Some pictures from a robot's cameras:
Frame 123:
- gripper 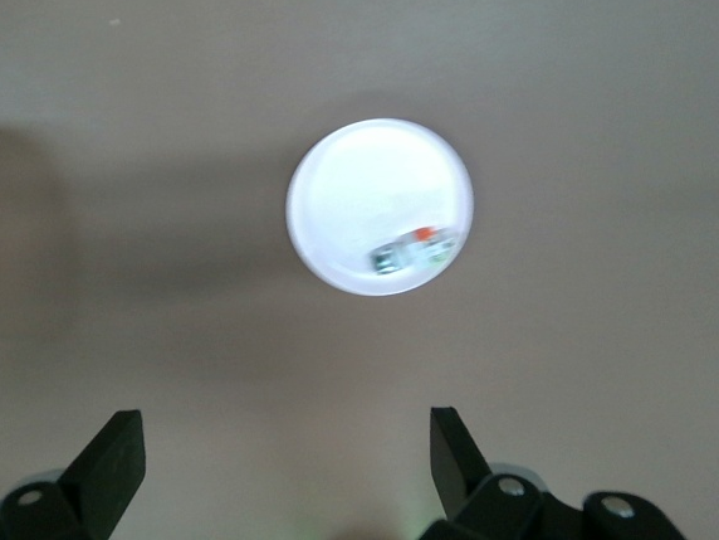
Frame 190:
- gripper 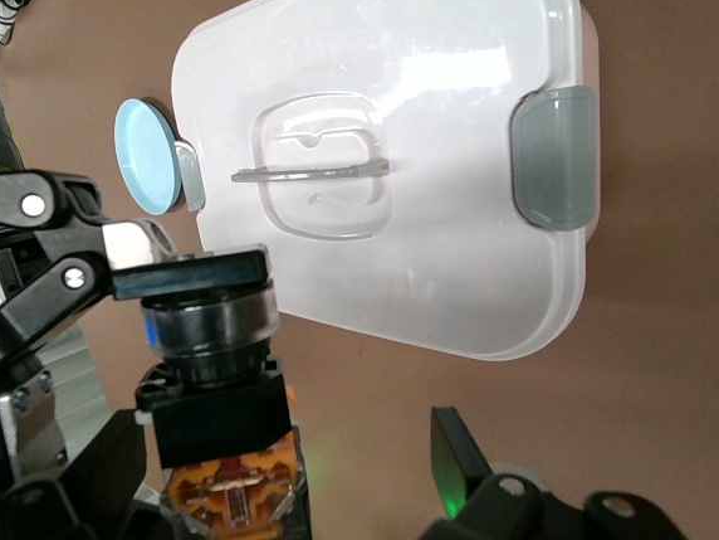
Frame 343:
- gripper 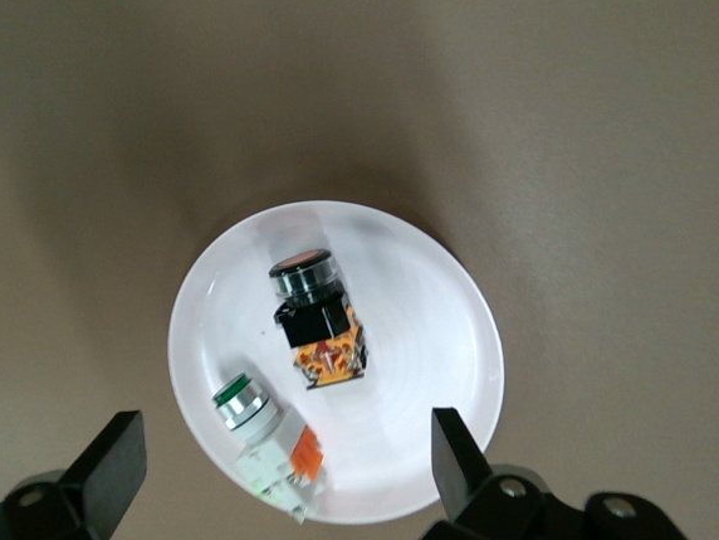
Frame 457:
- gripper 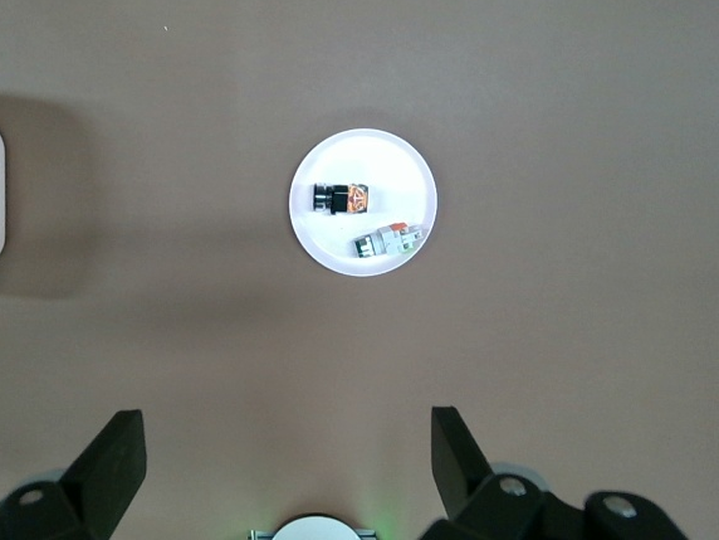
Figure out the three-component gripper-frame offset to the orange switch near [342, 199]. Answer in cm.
right: 4.3, up: 5.8, forward: 44.1
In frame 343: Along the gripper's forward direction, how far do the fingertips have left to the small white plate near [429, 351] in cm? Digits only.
9.9
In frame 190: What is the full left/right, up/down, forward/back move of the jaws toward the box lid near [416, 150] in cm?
right: 6.7, up: 9.7, forward: 12.3
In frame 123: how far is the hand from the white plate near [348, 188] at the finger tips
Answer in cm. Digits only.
36.4
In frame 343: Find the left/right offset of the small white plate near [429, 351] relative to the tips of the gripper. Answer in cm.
right: 7.1
